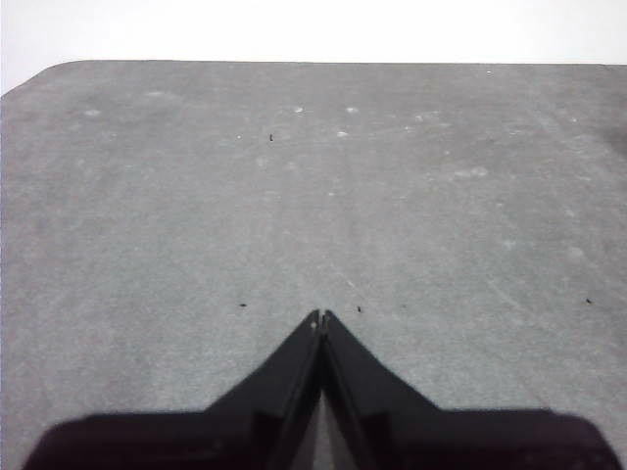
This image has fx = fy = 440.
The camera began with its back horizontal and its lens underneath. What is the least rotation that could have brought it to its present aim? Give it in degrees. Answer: 53
